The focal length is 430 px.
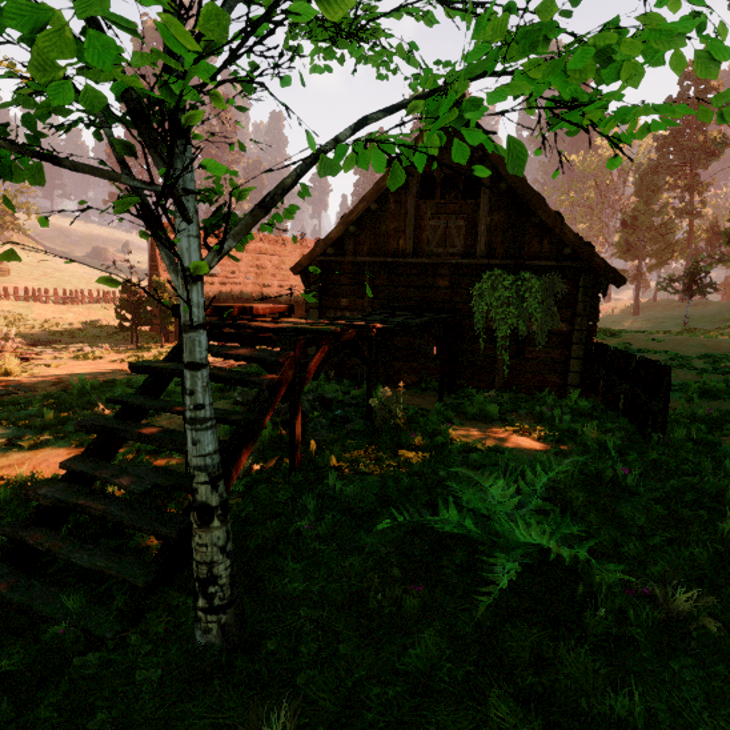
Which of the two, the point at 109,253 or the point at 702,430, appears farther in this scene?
the point at 109,253

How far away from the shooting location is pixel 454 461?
16.3 ft

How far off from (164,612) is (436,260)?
10.8 meters

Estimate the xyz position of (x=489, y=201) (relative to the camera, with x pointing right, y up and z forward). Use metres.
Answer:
(3.48, 4.51, 11.82)

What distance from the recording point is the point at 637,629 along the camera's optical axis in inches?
96.3

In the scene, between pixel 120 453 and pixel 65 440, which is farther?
pixel 65 440

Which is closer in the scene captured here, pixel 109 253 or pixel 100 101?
pixel 100 101

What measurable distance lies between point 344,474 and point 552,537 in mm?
2336

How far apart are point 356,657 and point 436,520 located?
4.21 ft

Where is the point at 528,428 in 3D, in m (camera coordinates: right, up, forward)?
(2.76, -1.07, 7.01)

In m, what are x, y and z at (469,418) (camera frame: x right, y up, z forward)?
(2.04, -1.05, 8.11)

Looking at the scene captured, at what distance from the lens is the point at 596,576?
2705 mm

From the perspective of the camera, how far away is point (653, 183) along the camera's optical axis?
136 feet

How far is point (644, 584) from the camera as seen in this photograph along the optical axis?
2.93 m

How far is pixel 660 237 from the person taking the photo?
139ft

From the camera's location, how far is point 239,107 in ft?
7.71

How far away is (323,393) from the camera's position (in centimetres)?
785

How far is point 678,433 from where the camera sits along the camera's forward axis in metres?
6.31

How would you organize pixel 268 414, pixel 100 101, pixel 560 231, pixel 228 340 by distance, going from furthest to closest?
pixel 560 231 → pixel 228 340 → pixel 268 414 → pixel 100 101

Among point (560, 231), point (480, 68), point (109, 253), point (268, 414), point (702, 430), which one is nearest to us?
point (480, 68)

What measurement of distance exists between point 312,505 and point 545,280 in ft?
32.1

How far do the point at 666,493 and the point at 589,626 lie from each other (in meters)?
2.72

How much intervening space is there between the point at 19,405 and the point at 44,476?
3898 millimetres
